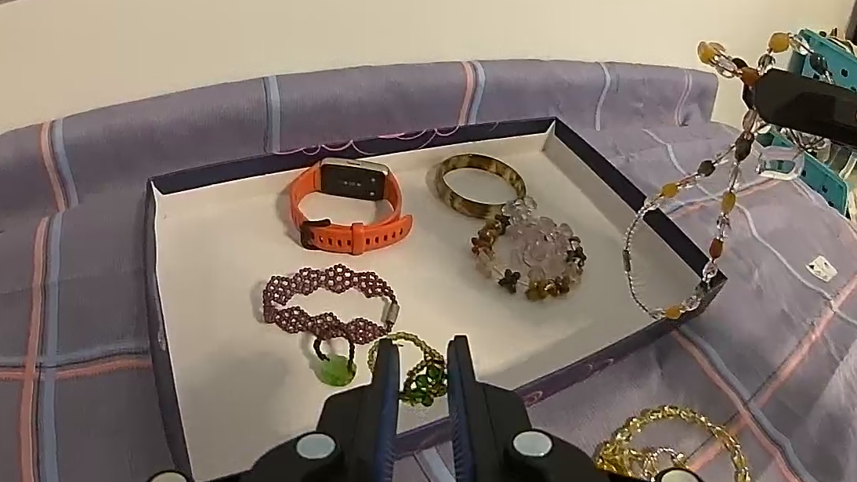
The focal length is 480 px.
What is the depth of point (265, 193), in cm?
28.6
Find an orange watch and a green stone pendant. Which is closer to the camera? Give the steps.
Orange watch: pixel (344, 179), depth: about 29.2 cm
Green stone pendant: pixel (335, 369), depth: about 20.3 cm
Comparison: 20.3 < 29.2
Closer to the camera: green stone pendant
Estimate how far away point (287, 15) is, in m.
0.314
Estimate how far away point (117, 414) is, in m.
0.172
